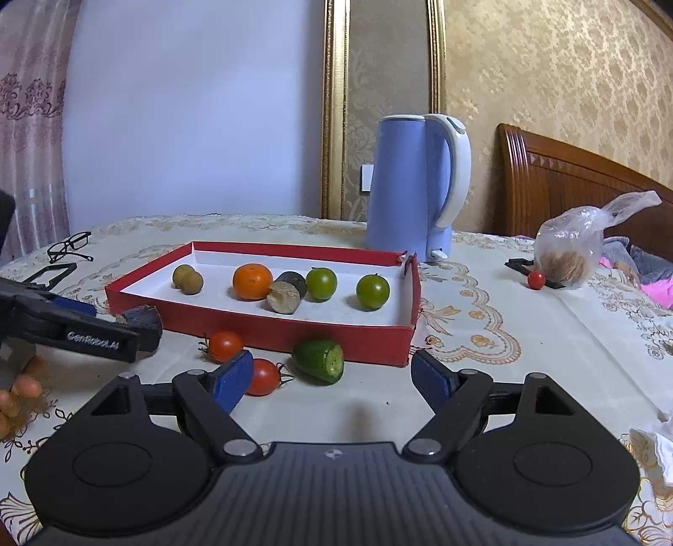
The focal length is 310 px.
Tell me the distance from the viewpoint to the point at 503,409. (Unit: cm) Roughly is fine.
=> 8
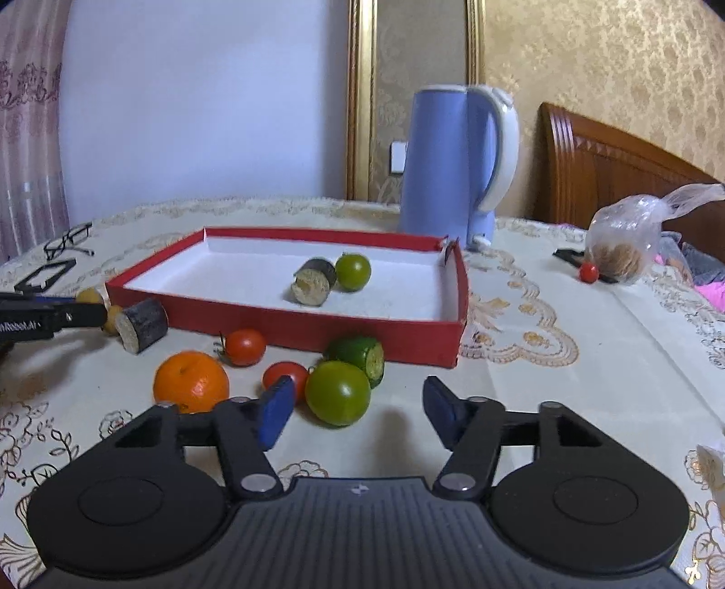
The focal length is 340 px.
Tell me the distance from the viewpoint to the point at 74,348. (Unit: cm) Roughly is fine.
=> 22
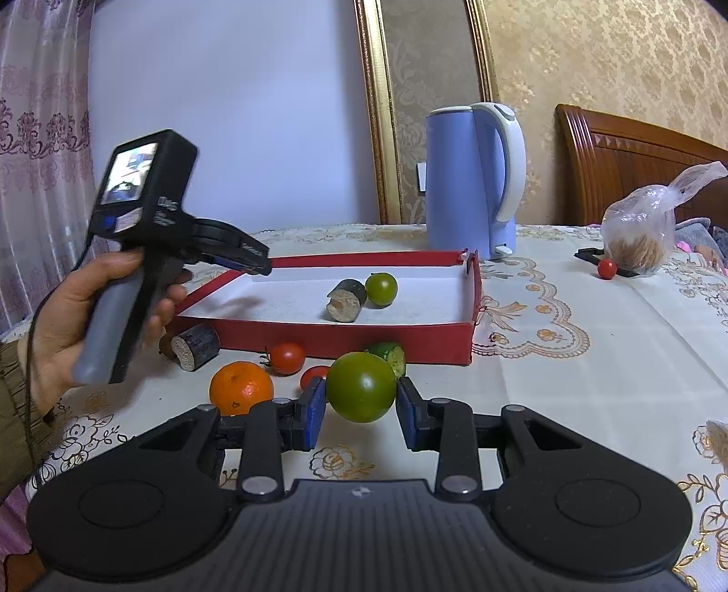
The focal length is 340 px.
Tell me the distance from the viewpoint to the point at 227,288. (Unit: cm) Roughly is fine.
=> 44
